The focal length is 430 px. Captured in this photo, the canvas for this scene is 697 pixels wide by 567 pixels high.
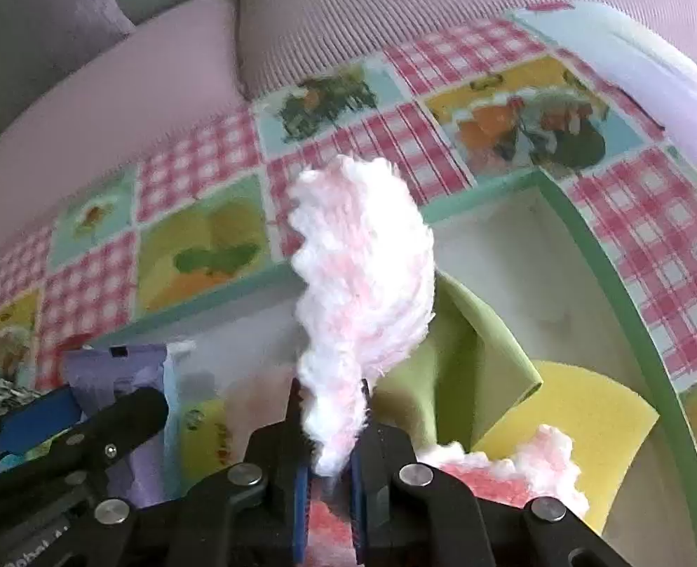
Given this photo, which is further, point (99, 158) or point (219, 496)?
point (99, 158)

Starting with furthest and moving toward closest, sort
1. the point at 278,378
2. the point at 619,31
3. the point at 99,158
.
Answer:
1. the point at 99,158
2. the point at 619,31
3. the point at 278,378

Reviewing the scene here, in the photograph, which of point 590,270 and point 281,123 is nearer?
point 590,270

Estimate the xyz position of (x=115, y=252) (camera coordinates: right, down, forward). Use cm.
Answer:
(-19.5, -2.6, 32.4)

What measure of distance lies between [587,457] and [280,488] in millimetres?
113

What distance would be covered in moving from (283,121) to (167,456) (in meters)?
0.266

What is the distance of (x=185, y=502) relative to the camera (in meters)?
0.068

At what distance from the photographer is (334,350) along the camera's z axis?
0.263 feet

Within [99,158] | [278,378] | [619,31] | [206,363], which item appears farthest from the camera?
[99,158]

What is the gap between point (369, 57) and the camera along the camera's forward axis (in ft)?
1.118

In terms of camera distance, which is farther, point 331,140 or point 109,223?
point 109,223

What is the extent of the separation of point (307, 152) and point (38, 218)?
14.49 inches

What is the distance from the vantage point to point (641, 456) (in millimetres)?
140

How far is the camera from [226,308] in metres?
0.238

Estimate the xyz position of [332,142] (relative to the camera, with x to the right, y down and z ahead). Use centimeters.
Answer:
(-1.1, -10.2, 30.1)

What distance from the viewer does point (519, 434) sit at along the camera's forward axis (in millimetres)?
140

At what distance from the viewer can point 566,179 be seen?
0.222 metres

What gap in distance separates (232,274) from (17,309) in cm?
26.9

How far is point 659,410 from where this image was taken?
0.137 metres

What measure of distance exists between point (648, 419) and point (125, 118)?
22.82 inches

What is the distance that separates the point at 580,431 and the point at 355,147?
0.231 meters

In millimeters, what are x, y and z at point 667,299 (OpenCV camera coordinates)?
(157, 9, 170)

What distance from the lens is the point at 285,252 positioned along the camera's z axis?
266 millimetres
